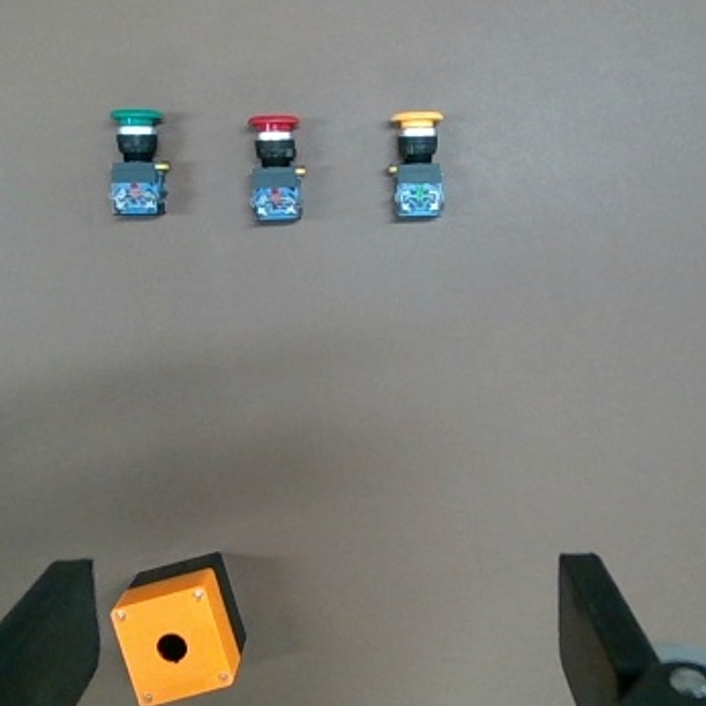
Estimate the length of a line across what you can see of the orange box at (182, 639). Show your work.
Physical size ≈ 9.6 cm
Edge pixels: (162, 568), (197, 692)
Size in pixels = √((197 − 162)² + (692 − 568)²) = 129 px
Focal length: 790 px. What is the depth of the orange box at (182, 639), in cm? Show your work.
Depth = focal length × physical size / size in pixels = 790 × 9.6 / 129 = 58.8 cm
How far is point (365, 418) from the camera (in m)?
0.624
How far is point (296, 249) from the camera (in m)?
0.615
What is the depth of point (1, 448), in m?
0.629
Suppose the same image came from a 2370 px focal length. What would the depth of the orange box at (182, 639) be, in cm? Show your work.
Depth = focal length × physical size / size in pixels = 2370 × 9.6 / 129 = 176.4 cm
